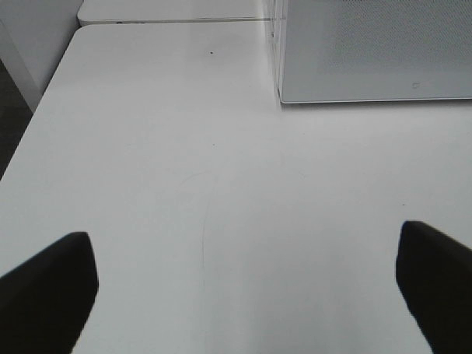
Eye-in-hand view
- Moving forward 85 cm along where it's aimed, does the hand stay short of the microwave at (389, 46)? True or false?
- False.
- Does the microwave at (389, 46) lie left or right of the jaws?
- Right.
